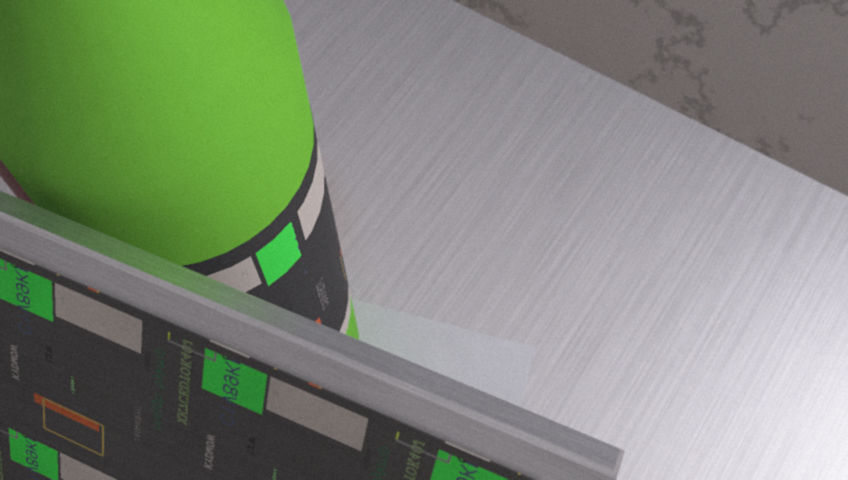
Estimate depth: the spot at (301,233). Measure in mm. Number only.
Answer:
263
Guess how far the spot at (346,262) is from the lens. Measure in mm. Number only.
Answer:
406
Can you measure the spot at (340,119) to the spot at (291,213) in mm? Number only.
Answer:
196
how far the spot at (301,233) from the spot at (346,262)
Measure in mm. Number only.
Answer:
143
Find the distance between the spot at (340,119) and the camera. Measure in mm. Number only.
Answer:
441
